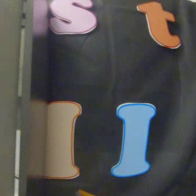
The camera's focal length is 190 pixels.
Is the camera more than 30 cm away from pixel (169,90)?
Yep
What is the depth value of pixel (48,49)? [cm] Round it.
58 cm
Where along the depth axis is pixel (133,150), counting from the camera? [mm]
673 mm
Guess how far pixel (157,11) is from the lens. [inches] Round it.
30 in
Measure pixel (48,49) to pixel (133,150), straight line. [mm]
504 mm
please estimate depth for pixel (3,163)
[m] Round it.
0.23 m
